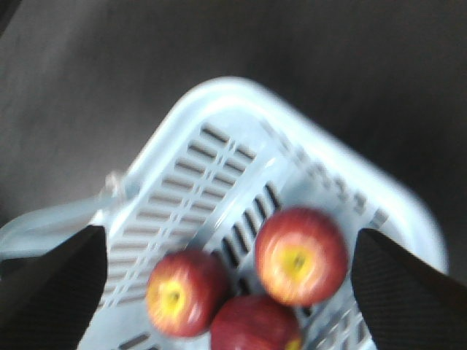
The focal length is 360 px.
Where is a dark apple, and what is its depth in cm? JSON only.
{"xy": [300, 251], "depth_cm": 29.1}
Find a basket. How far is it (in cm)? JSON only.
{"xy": [232, 157], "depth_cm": 30.8}
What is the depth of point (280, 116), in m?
0.23
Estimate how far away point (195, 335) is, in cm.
31.6
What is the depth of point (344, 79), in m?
0.37
